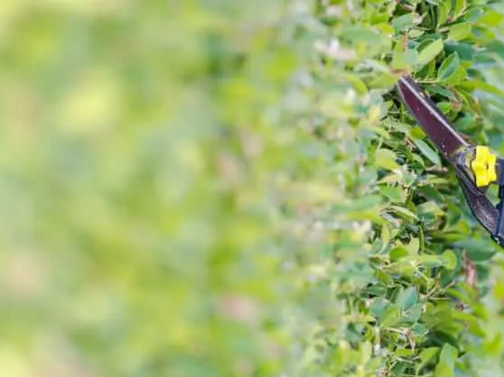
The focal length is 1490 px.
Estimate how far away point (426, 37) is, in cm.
157.8
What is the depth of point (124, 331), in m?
1.167
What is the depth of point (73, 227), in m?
1.113
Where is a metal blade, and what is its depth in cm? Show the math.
Location: (448, 149)
Endpoints: (406, 77), (494, 228)
Apparent span = √((494 − 406)² + (228 − 77)²) = 175 px
True span ≈ 18.2 cm
Depth = focal length × true span ÷ apparent span = 1490 × 18.2 ÷ 175 = 155.0 cm
